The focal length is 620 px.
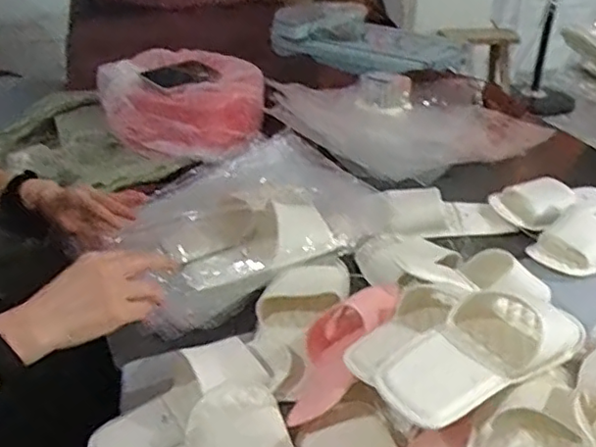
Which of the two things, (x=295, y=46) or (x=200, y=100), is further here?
(x=295, y=46)

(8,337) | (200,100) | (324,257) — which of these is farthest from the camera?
(200,100)

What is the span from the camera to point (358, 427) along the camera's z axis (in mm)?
599

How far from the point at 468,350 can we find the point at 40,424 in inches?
20.24

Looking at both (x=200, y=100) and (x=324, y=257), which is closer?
(x=324, y=257)

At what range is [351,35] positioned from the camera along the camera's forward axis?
1703 mm

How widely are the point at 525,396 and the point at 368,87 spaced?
946 mm

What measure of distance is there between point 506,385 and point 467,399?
4.6 cm

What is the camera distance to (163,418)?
0.663 meters

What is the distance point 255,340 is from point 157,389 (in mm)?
128

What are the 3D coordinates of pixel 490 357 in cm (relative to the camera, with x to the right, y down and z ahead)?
(17.7, 12.3, 57.1)

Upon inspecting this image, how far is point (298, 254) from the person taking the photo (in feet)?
2.738

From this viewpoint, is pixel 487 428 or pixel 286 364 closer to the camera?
pixel 487 428

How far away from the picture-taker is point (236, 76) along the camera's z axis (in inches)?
46.88

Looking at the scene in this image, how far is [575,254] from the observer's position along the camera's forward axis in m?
0.917

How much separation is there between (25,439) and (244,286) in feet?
1.048

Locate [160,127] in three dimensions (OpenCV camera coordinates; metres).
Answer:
(-0.248, -0.172, 1.132)

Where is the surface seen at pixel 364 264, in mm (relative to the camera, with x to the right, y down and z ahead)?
(94, 58, 886)

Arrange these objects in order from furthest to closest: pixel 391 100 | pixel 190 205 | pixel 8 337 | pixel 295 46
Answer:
pixel 295 46 > pixel 391 100 > pixel 190 205 > pixel 8 337

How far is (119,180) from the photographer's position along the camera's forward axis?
107.8 centimetres

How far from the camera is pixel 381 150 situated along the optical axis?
112.0 cm

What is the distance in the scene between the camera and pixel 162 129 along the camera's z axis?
1145 mm

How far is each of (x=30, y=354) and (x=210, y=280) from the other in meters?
0.249
